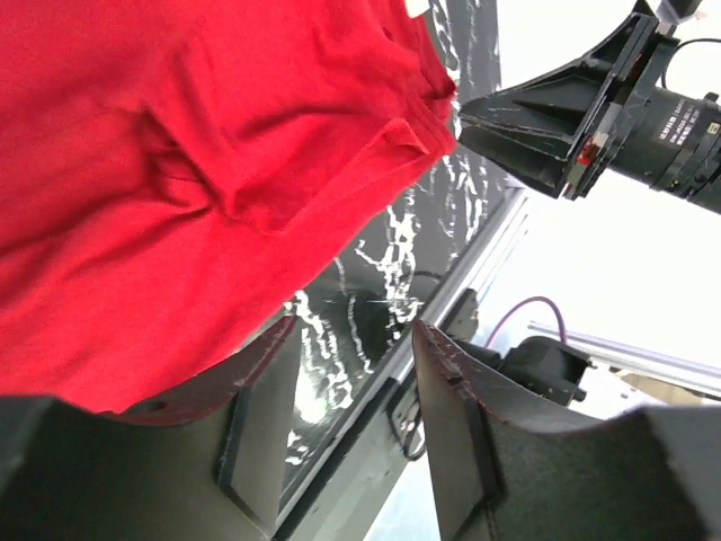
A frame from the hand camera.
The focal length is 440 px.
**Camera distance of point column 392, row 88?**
around 12.7 inches

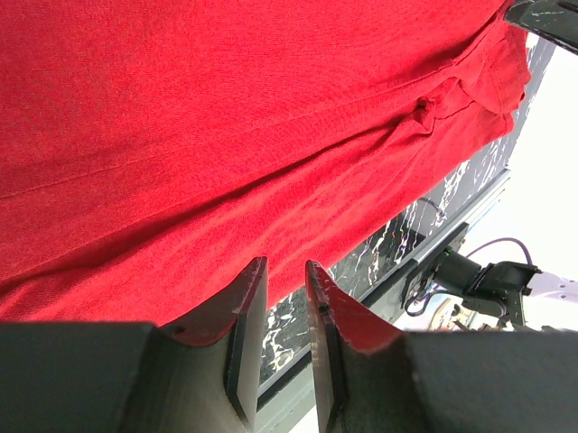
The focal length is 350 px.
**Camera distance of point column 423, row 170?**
around 14.6 inches

